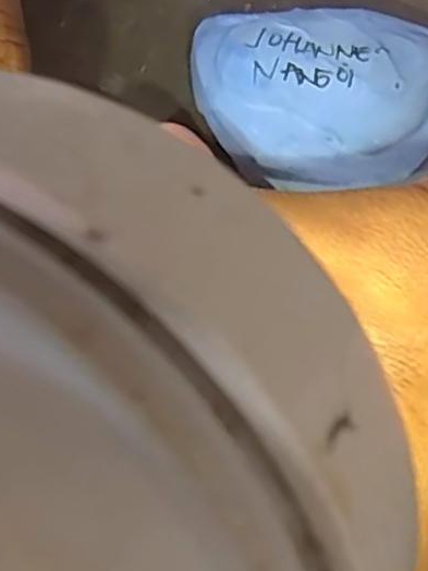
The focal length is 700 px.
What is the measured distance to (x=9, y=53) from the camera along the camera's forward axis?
0.408ft

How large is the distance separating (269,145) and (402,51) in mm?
38

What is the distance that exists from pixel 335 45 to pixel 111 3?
0.249ft

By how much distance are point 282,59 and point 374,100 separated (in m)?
0.023

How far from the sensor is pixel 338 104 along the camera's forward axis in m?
0.147

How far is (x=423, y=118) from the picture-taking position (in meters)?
0.150

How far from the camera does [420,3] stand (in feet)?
0.591

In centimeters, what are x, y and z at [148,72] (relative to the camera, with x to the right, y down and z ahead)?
(-1.8, -5.8, 18.9)

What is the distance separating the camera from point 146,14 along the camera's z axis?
19.2 cm

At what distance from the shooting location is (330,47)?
15.1 cm

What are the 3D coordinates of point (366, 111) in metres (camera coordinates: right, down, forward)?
(0.033, -0.038, 0.146)

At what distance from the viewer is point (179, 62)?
0.189 m

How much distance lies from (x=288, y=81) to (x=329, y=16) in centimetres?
2.2

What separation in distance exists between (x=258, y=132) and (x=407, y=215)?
60mm

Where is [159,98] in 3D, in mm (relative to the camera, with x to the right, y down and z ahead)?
(-15, -51, 187)

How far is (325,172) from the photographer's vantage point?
0.152 m

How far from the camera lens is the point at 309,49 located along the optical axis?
15.1 cm

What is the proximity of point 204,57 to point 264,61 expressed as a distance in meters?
0.018
